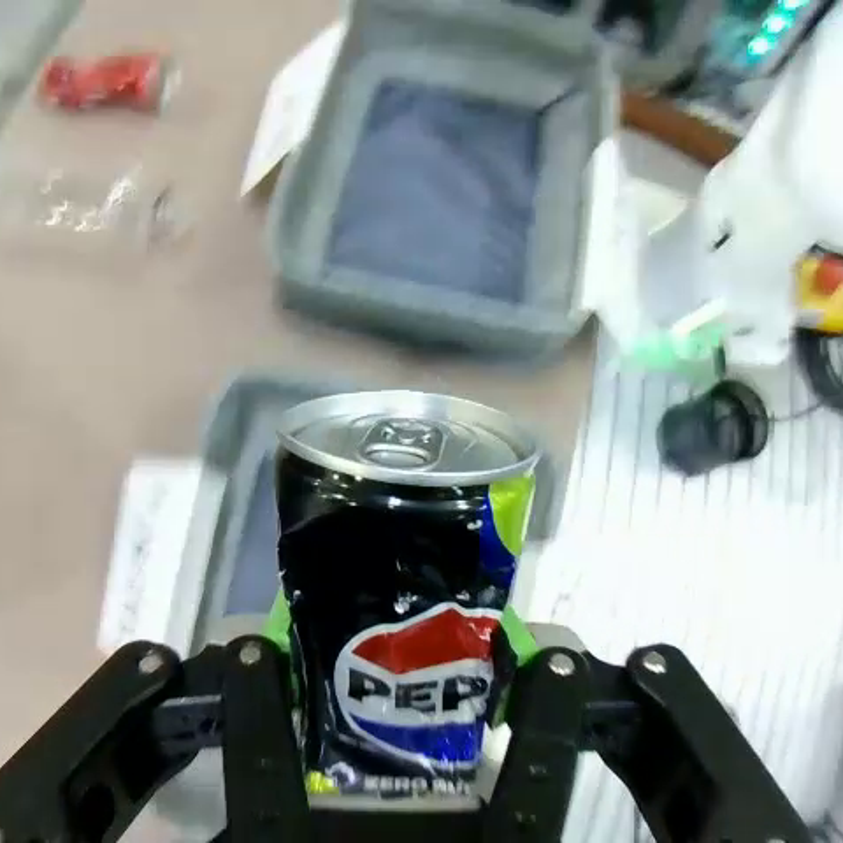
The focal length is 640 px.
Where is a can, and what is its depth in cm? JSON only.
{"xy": [403, 487], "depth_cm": 10.8}
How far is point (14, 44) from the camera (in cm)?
155.7
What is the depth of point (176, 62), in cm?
55.1
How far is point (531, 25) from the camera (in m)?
0.443
